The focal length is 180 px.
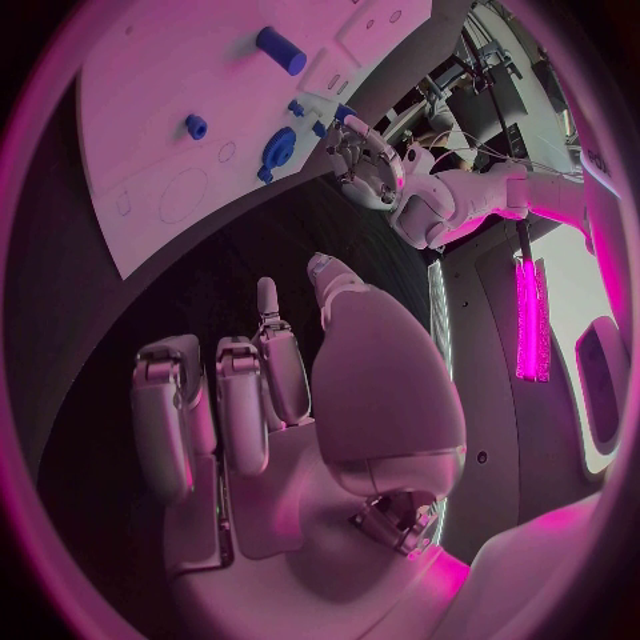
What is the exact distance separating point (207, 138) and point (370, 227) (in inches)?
60.17

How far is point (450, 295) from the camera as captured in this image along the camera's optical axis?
186.0cm

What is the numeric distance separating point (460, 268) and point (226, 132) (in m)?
2.71

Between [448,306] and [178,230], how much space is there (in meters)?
2.42

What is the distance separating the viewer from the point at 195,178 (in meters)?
0.15

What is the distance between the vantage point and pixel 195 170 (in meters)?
0.14

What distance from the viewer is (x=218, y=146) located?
14.0 centimetres

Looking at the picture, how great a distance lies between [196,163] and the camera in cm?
13.4

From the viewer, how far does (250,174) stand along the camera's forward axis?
0.766 feet

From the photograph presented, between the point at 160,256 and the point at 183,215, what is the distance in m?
0.09

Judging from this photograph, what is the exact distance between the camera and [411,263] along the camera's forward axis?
1.94 metres

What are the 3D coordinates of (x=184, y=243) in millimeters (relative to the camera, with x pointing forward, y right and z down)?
(251, -225, -105)

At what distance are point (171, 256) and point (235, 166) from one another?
0.16m

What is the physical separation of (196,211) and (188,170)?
68 millimetres

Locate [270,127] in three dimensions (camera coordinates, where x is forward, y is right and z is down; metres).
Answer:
(0.180, -0.059, -0.203)

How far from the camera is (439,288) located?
2013 millimetres

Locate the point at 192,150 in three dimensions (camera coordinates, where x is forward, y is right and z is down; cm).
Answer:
(11.7, -11.6, -12.8)

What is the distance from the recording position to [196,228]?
0.26 metres
